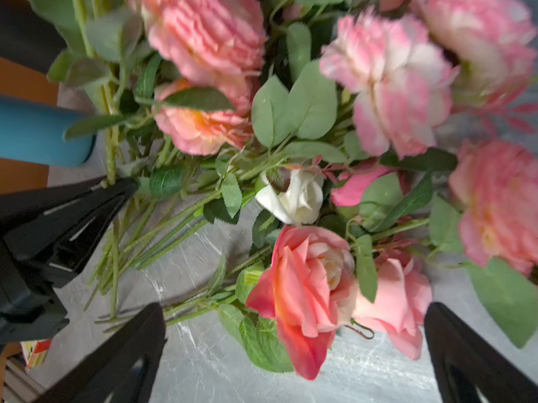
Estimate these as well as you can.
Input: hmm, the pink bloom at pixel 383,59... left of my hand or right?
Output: right
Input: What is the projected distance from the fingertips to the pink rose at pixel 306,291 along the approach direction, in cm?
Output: 6 centimeters
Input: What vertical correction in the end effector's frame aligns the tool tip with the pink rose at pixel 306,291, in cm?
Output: down by 5 centimeters
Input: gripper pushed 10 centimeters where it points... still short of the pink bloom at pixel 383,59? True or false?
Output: false
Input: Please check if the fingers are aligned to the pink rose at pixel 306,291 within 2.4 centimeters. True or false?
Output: false
